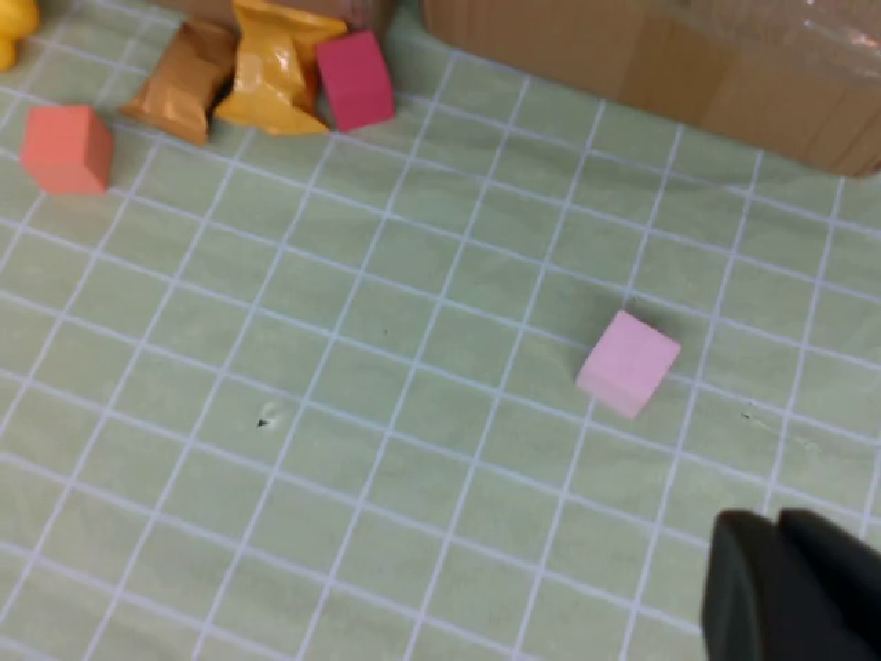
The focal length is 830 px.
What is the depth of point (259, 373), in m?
0.44
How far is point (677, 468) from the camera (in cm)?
42.1
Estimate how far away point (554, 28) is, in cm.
45.1
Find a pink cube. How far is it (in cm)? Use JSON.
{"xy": [629, 361], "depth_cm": 40.3}
